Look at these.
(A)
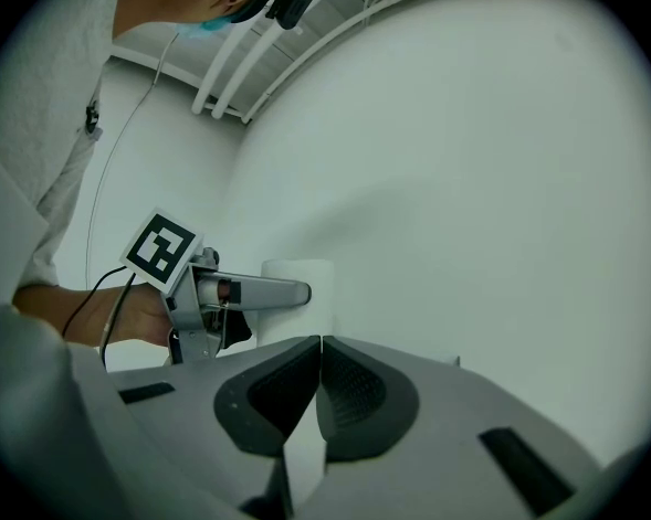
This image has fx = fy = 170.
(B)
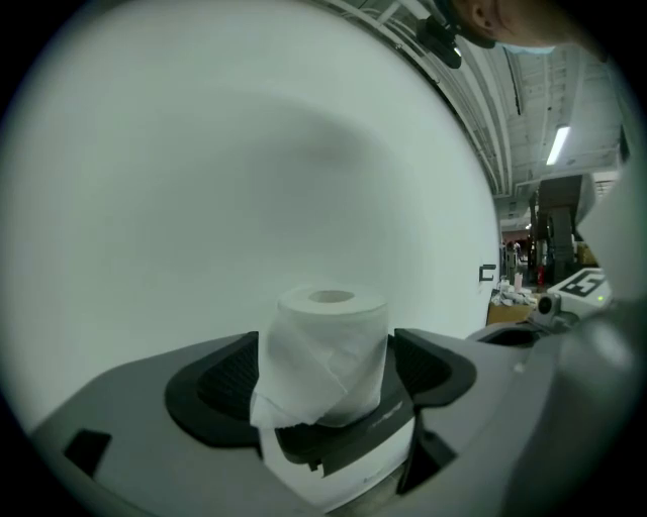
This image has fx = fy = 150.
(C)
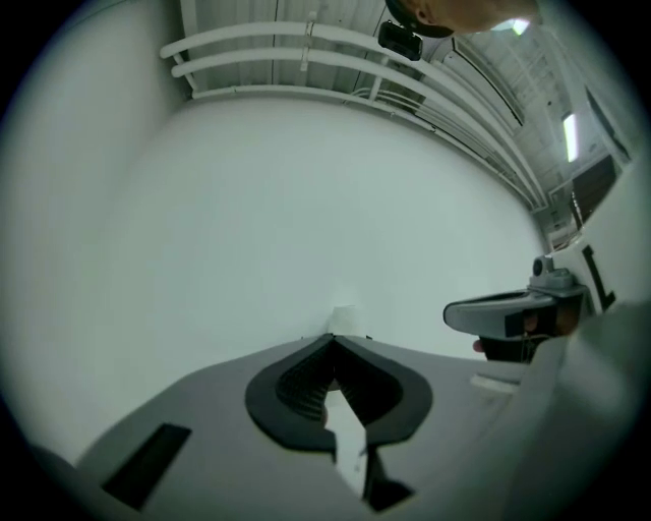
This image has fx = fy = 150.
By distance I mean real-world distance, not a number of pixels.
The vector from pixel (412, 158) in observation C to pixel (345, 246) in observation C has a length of 32 inches.
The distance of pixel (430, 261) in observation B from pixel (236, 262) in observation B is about 14 inches.
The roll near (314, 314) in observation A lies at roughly 6 inches from the camera.
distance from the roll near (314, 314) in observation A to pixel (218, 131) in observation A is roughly 68 inches
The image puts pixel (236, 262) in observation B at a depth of 5 inches.
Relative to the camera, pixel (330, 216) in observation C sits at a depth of 22 inches.
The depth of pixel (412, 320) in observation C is 20 inches.
